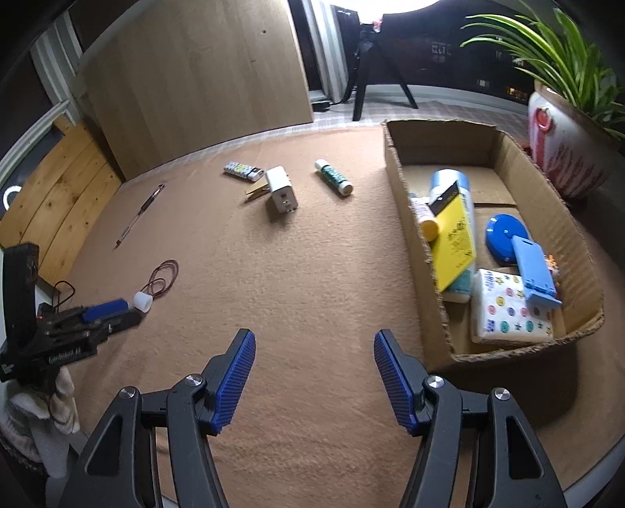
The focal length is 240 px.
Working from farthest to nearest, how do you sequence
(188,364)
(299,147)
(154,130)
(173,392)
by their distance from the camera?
(154,130) > (299,147) > (188,364) > (173,392)

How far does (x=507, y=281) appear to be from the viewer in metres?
0.140

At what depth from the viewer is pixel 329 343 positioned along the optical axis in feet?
0.614

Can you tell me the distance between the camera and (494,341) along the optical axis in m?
0.130

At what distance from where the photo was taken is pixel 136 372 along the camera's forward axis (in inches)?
8.02

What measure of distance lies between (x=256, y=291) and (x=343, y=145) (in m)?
0.251

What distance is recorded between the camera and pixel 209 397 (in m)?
0.067

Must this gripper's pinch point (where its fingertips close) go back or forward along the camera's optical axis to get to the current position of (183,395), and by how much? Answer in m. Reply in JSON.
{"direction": "back", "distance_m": 0.066}

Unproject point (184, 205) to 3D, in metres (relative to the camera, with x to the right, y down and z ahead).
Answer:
(-0.208, -0.105, 0.338)

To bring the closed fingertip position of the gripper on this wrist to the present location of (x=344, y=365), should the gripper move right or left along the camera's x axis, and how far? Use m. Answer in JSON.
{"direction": "right", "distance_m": 0.023}

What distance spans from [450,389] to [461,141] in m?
0.300

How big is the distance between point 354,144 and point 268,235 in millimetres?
196

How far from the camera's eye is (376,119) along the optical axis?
367 millimetres

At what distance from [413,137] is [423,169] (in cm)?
4.3

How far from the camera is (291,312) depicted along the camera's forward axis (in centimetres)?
20.8

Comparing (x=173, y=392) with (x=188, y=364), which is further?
(x=188, y=364)

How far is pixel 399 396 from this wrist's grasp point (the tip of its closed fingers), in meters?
0.063

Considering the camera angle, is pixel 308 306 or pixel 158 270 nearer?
pixel 308 306

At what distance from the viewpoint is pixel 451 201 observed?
16.9 centimetres

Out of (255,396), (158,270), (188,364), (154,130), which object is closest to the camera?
(255,396)

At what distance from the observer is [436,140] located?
0.239m

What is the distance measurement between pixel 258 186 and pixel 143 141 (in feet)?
1.425

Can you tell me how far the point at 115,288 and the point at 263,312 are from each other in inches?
10.80

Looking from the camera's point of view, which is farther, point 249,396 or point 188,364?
point 188,364

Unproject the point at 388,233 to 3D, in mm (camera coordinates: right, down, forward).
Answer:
(74, -37, 229)

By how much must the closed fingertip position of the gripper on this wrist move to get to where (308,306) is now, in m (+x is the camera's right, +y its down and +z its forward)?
(-0.005, -0.006, 0.078)

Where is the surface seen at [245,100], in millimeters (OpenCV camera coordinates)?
(-132, -330, 367)
